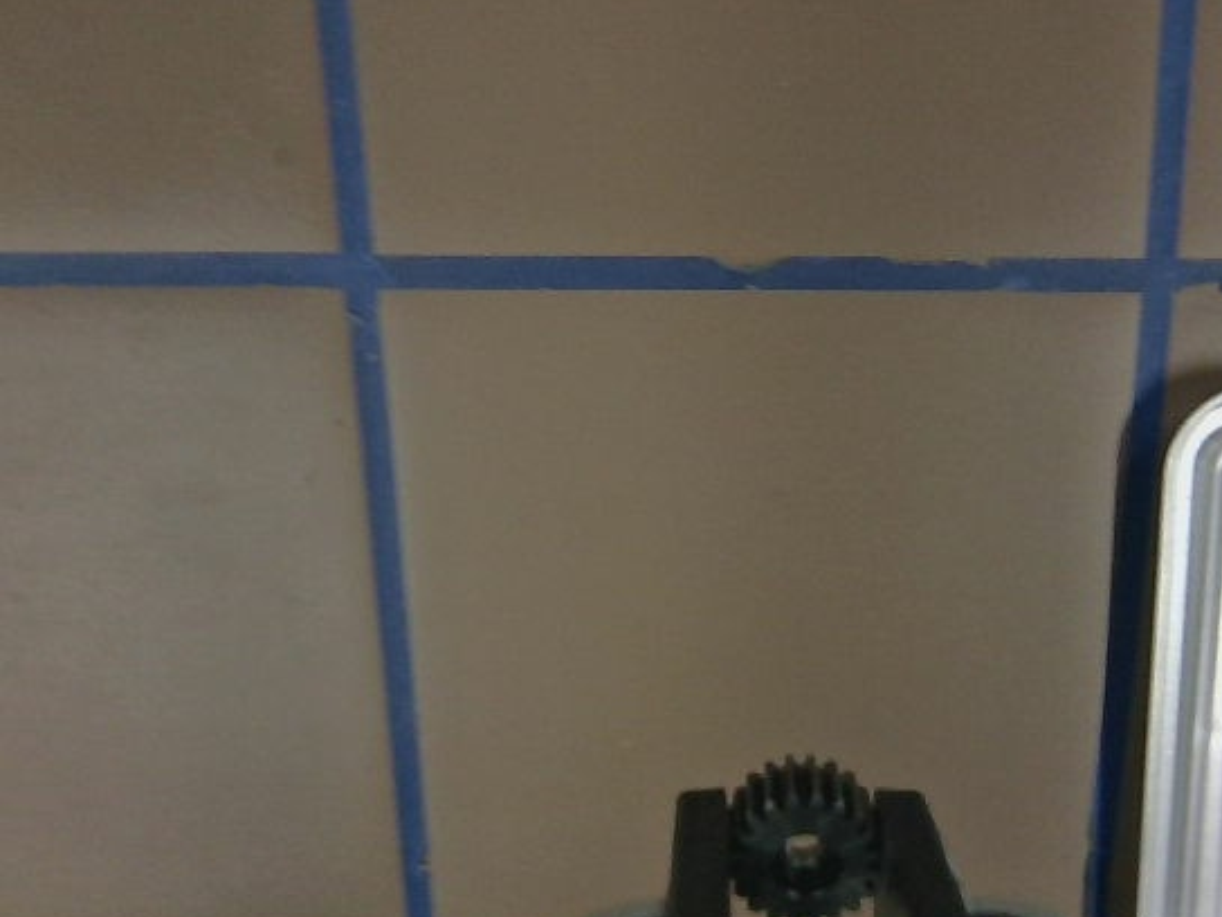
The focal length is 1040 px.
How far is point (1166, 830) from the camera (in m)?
0.362
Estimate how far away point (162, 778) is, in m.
0.357
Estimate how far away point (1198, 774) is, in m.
0.358
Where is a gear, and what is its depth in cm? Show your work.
Position in the image: (805, 850)
Edges: (733, 840), (874, 840)
Size in the image = 874 - 733 = 141 px
Real size ~ 1.9 cm
Distance = focal length * real size / size in the image = 1040 * 1.9 / 141 = 14.0 cm
